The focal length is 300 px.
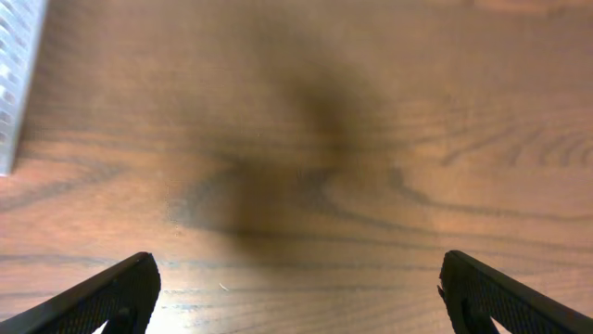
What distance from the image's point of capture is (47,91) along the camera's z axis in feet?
0.718

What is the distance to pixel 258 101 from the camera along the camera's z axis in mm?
252

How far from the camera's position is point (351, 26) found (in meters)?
0.294

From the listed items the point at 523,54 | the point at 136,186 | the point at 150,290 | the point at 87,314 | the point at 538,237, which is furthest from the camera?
the point at 523,54

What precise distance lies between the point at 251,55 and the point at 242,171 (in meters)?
0.105

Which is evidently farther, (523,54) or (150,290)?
(523,54)

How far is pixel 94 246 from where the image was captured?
0.199 m

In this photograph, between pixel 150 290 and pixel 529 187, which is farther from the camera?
pixel 529 187

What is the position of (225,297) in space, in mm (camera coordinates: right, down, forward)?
(-47, 91, 208)

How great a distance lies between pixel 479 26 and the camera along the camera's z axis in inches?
13.06

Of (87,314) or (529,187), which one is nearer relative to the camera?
(87,314)

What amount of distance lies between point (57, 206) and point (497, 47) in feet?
1.423

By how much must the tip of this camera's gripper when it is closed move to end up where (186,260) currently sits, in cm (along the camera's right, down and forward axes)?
(-7.4, 3.1, 11.4)

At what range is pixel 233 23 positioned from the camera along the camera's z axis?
0.267m

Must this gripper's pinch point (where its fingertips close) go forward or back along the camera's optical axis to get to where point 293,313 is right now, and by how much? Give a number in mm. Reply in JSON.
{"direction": "forward", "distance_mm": 119}

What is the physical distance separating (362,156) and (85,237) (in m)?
0.215

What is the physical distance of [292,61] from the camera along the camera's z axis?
0.883 feet

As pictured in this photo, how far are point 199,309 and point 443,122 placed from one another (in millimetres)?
262

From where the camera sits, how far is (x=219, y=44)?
259mm

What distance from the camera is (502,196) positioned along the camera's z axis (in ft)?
0.914

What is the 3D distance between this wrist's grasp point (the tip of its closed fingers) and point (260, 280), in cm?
13.2

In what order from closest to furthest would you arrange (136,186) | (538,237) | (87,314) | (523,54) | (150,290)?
(87,314) < (150,290) < (136,186) < (538,237) < (523,54)

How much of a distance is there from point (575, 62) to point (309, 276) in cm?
39.8

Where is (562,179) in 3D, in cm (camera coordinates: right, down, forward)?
(27.0, 1.4, 29.8)

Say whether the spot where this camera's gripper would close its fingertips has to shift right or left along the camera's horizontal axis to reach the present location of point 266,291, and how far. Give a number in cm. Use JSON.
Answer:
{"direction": "left", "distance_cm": 1.9}

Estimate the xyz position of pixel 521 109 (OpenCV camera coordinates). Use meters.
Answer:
(0.238, -0.059, 0.312)

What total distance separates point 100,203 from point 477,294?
223 mm
